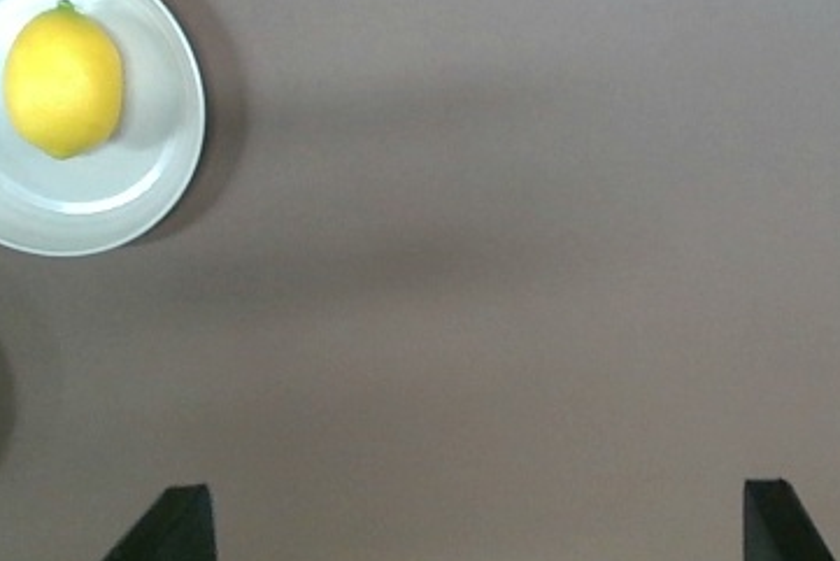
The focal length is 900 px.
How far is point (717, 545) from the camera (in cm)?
63.9
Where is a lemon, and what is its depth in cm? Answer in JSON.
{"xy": [61, 70], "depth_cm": 50.7}
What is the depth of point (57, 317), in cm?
61.1
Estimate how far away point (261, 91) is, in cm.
57.4
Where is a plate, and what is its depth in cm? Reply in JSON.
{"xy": [87, 203], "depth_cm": 58.3}
